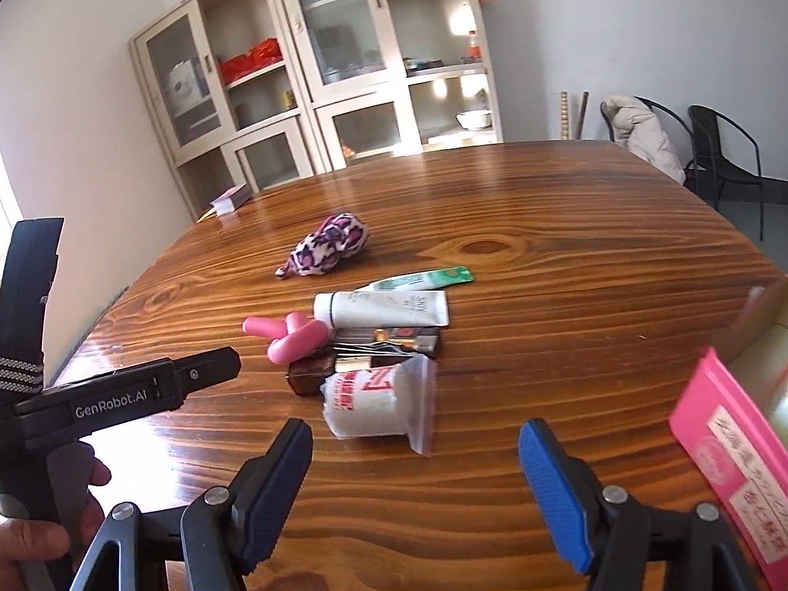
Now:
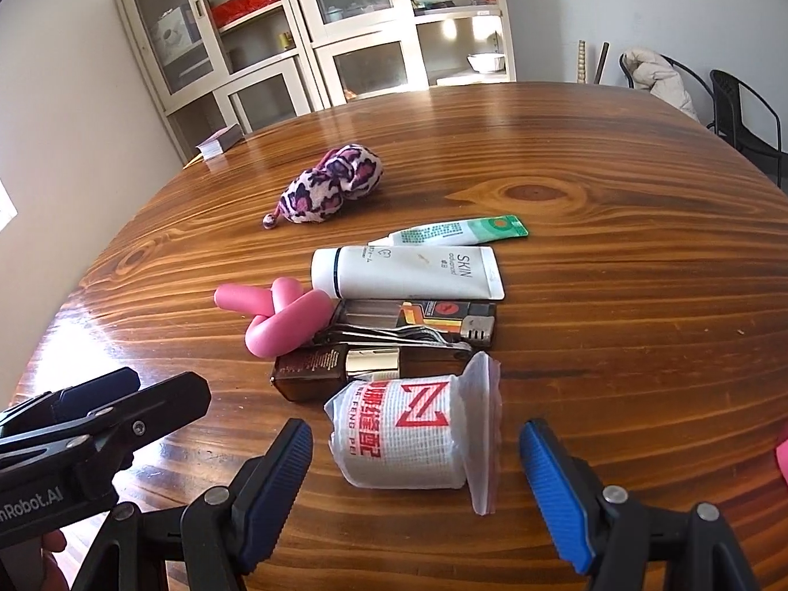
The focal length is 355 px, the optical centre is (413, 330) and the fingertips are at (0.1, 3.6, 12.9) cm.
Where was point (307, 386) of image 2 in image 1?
[310, 381]
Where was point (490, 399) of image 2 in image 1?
[426, 385]
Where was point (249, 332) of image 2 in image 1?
[270, 347]
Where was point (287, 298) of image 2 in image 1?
[297, 325]
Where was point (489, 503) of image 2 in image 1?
[424, 449]
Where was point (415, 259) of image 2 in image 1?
[387, 300]
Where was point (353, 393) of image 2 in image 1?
[338, 375]
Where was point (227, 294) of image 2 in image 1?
[252, 324]
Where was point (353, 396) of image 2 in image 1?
[338, 377]
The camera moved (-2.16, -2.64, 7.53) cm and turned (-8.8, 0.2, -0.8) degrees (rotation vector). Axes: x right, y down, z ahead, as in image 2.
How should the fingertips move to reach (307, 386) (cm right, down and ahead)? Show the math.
Same point in image 1: (310, 381)
Lens distortion: small
Corrected for the turn = (310, 381) rotated by (8.8, -0.2, 0.8) degrees = (309, 325)
Parallax in y = 325 - 386 = -61 px
Pixels from centre = 325 - 330 = -5 px
Depth = (focal length × move down - pixels from centre × move ahead) / parallax = (355 × (-2.64) - (-5) × 7.53) / (-61) = (-937.2 - (-37.65)) / (-61) = -899.55 / (-61) = 14.7 cm
Right of the camera ≈ -4.6 cm
Down from the camera ≈ 2.4 cm
From the fingertips = (right, down, depth) - fingertips = (-4.6, 2.4, 14.7) - (0.1, 3.6, 12.9) = (-4.7, -1.2, 1.8) cm
If I closed now, would that point be between the fingertips? no
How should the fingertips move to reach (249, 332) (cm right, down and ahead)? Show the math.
Same point in image 1: (270, 347)
Lens distortion: small
Corrected for the turn = (270, 347) rotated by (8.8, -0.2, 0.8) degrees = (268, 290)
Parallax in y = 290 - 332 = -42 px
Pixels from centre = 290 - 330 = -40 px
Depth = (focal length × move down - pixels from centre × move ahead) / parallax = (355 × (-2.64) - (-40) × 7.53) / (-42) = (-937.2 - (-301.2)) / (-42) = -636 / (-42) = 15.1 cm
Right of the camera ≈ -7.5 cm
Down from the camera ≈ 0.1 cm
From the fingertips = (right, down, depth) - fingertips = (-7.5, 0.1, 15.1) - (0.1, 3.6, 12.9) = (-7.6, -3.5, 2.2) cm
If I closed now, would that point be between the fingertips? no
